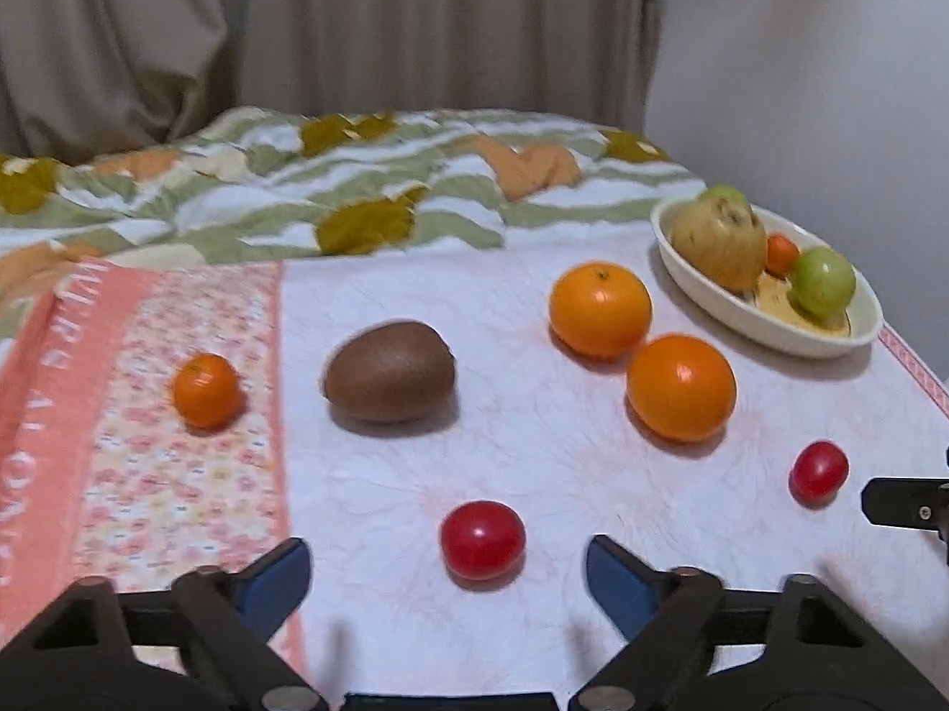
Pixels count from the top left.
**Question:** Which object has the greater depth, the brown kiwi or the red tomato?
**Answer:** Comparing how far the brown kiwi and the red tomato are from the camera, the farther is the brown kiwi.

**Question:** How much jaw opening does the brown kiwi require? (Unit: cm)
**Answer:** The brown kiwi is roughly 6.1 cm across.

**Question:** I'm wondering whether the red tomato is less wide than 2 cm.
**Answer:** no

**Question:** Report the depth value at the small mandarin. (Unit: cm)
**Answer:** In this image, the depth of the small mandarin is roughly 24.1 cm.

